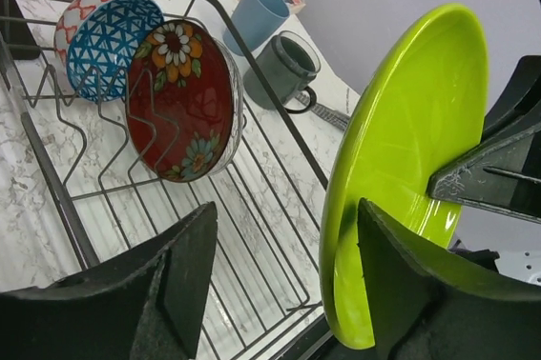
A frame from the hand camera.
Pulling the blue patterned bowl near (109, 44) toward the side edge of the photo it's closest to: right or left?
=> left
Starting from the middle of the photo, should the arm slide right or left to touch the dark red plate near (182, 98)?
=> left
